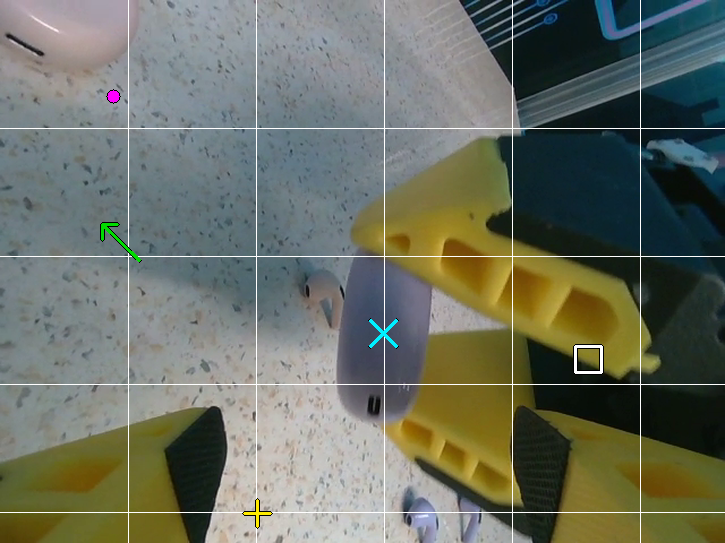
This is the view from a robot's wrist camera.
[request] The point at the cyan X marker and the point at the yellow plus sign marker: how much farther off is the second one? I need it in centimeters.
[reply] 6.6 cm
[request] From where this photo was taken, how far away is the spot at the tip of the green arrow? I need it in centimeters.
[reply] 13.6 cm
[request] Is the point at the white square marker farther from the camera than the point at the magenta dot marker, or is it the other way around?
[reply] the point at the magenta dot marker
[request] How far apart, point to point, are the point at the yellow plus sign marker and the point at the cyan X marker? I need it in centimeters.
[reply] 11.0 cm
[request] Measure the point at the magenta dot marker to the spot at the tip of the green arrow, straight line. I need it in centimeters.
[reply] 4.6 cm
